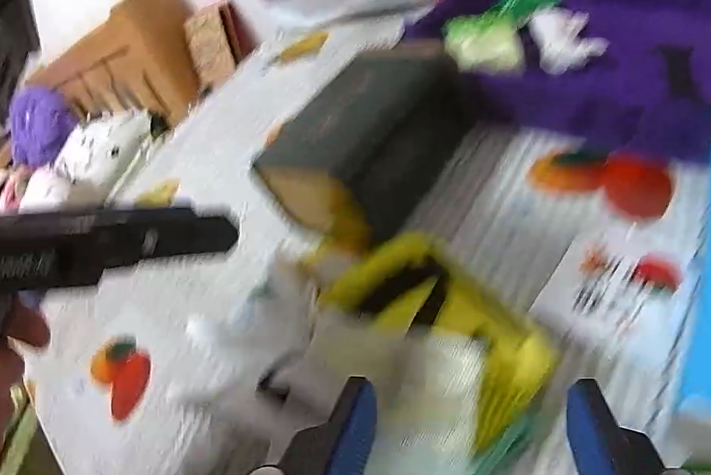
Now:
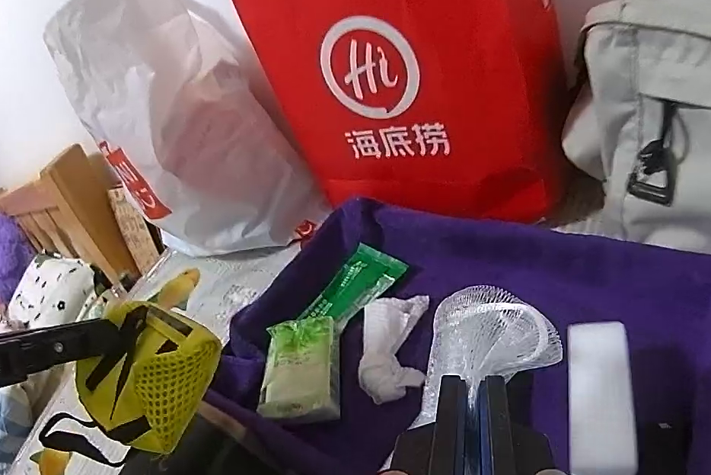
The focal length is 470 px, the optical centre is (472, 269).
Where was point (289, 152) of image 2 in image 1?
out of view
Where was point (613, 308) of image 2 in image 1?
out of view
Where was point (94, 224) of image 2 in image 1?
[166, 57]
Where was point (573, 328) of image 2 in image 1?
out of view
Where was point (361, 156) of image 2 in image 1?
out of view
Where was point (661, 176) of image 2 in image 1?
out of view
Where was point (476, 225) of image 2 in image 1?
out of view
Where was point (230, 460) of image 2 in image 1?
[443, 79]
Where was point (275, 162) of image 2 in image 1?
out of view
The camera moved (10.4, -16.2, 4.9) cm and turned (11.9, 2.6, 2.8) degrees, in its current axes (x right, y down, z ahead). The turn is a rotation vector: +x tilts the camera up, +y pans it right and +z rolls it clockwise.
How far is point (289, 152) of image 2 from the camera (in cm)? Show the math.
Match in image 1: out of view, so can't triangulate
Depth ≈ 43.5 cm
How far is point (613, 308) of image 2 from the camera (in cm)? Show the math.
Match in image 1: out of view, so can't triangulate
Depth ≈ 30.1 cm
